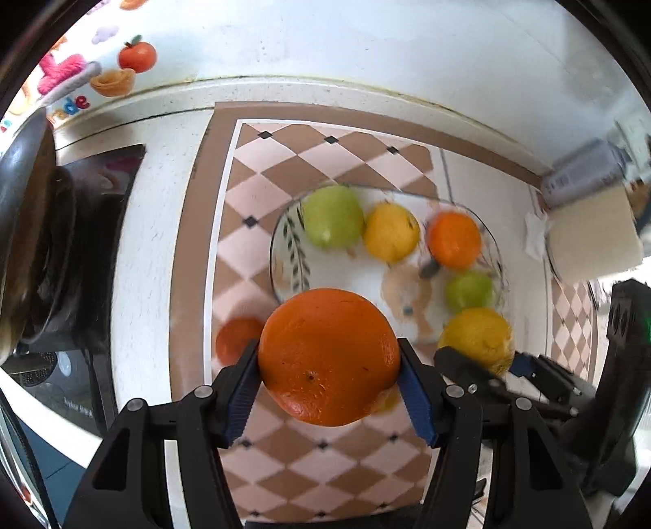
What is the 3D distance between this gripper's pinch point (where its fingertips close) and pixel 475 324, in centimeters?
10.0

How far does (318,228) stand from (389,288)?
4.00 inches

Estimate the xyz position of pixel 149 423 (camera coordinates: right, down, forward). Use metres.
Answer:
(-0.058, 0.048, 0.055)

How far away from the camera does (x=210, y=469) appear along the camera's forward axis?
4.2cm

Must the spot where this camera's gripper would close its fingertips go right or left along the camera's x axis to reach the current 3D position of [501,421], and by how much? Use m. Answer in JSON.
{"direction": "right", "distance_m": 0.058}

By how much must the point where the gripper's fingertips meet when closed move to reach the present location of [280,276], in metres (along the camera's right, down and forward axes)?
(-0.042, -0.034, 0.094)

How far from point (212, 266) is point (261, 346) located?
0.553 ft

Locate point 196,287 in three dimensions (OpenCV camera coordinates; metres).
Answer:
(-0.135, 0.011, 0.233)

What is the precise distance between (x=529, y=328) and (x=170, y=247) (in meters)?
0.51

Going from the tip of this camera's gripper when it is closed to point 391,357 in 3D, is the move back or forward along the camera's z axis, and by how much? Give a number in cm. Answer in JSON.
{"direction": "back", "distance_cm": 3.2}

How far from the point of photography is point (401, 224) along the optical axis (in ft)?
0.69

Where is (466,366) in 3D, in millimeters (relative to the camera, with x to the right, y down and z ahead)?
(84, 54, 127)

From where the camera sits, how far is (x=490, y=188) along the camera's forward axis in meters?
0.32

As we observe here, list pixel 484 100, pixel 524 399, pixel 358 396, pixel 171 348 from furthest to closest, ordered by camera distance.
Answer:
pixel 484 100, pixel 171 348, pixel 358 396, pixel 524 399

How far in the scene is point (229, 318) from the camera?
9.22 inches

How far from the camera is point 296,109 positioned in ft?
0.92

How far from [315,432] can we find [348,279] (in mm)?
170

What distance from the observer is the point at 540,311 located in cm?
30.7

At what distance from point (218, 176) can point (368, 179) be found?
17.7 centimetres

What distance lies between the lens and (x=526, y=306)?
0.30 m

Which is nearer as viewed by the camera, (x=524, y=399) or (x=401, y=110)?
(x=524, y=399)

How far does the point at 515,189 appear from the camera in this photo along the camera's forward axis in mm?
335

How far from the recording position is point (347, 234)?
21.5 cm

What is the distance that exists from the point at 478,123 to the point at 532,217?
0.18 m

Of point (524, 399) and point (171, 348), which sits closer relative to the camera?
point (524, 399)

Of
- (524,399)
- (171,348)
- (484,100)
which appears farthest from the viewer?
(484,100)

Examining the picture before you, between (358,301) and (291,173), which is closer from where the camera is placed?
(358,301)
